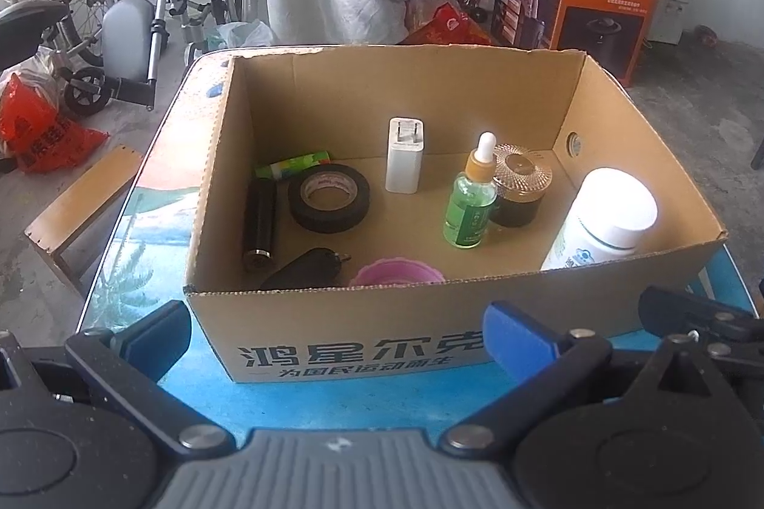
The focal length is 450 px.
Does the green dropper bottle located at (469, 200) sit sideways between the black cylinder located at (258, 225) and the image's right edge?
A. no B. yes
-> B. yes
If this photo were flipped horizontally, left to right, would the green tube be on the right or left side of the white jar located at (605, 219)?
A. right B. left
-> A. right
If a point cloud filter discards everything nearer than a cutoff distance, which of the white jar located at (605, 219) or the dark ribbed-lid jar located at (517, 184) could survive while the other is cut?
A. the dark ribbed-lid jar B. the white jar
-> A. the dark ribbed-lid jar
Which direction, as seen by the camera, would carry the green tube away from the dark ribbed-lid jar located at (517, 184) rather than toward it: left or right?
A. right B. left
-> B. left
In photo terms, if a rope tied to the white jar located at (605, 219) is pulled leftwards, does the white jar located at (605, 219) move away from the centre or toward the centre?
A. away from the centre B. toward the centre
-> B. toward the centre
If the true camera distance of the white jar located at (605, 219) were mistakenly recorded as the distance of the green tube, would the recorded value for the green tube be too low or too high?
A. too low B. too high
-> A. too low
